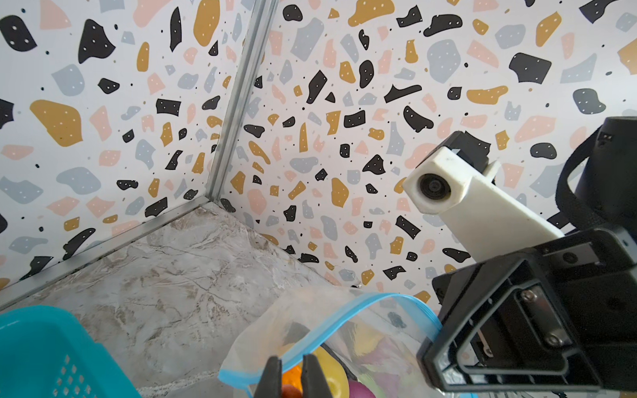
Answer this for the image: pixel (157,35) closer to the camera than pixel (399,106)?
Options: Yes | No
Yes
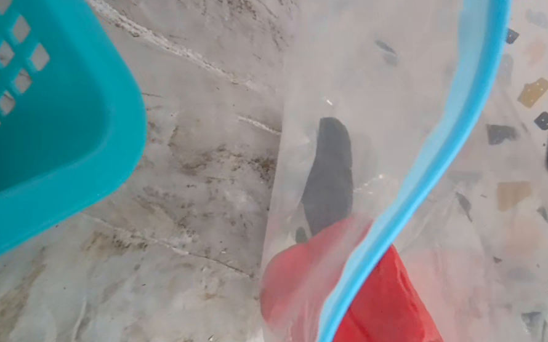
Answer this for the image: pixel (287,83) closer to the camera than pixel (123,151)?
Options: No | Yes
No
